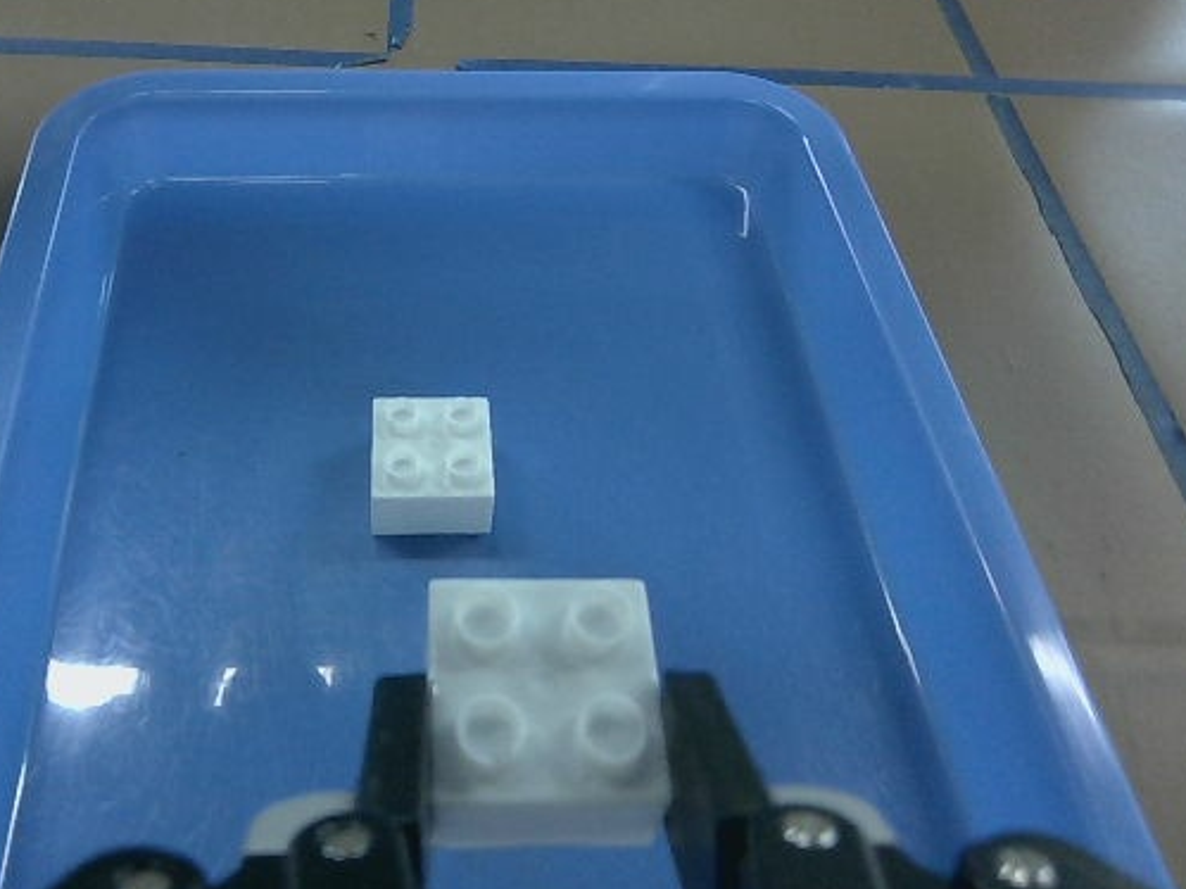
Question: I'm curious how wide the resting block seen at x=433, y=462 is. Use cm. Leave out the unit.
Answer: 3.1

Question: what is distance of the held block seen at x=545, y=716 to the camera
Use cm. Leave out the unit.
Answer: 14.9

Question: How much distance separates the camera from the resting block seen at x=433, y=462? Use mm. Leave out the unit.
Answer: 287

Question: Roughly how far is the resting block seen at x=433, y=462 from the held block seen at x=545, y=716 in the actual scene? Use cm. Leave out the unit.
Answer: 14.1

